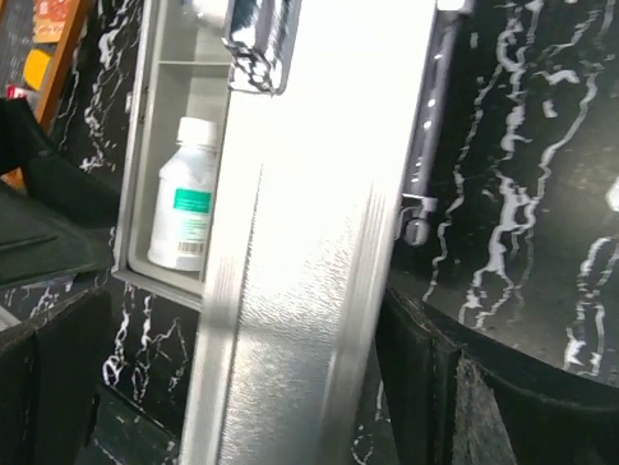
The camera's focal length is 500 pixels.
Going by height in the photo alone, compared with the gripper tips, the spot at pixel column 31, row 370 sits lower.
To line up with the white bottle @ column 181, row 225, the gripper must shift left.
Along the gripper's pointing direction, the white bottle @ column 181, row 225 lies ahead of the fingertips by 13.4 centimetres.
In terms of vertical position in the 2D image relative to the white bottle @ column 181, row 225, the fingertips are further down.
